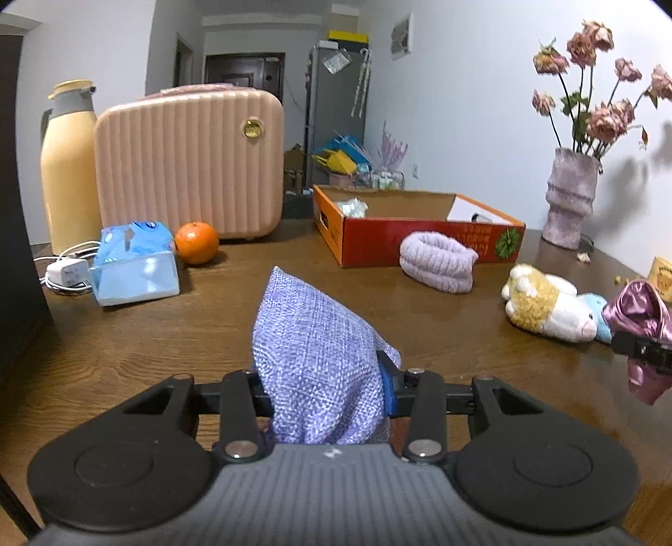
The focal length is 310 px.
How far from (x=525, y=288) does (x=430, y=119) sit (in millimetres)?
1698

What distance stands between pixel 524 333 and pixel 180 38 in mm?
3865

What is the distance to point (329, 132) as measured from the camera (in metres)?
2.790

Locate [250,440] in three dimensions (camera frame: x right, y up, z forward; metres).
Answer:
(-0.019, -0.036, 0.063)

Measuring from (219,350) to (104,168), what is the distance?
1.147 feet

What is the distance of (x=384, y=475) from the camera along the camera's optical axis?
0.171ft

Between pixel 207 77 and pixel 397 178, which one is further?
pixel 207 77

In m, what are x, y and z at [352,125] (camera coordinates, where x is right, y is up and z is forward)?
(0.176, 1.517, 2.803)

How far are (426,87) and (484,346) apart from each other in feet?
6.166

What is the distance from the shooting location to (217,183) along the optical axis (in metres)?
0.419

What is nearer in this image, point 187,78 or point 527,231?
point 527,231

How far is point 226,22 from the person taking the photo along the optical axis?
9.981 feet

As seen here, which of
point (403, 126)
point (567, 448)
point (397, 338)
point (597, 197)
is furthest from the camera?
point (403, 126)

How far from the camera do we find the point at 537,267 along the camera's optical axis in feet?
1.582

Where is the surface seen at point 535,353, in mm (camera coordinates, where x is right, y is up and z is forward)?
(206, -75, 268)

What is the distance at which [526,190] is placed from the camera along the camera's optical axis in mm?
999

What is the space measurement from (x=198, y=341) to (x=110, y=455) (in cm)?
23.0

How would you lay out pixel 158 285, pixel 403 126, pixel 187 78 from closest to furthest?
pixel 158 285 → pixel 403 126 → pixel 187 78

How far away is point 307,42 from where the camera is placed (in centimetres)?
360.8

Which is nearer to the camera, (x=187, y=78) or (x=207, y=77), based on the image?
(x=187, y=78)

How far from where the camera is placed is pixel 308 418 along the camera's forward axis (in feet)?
0.323

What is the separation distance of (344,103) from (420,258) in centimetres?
286.0

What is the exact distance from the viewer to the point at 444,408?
7.9 centimetres
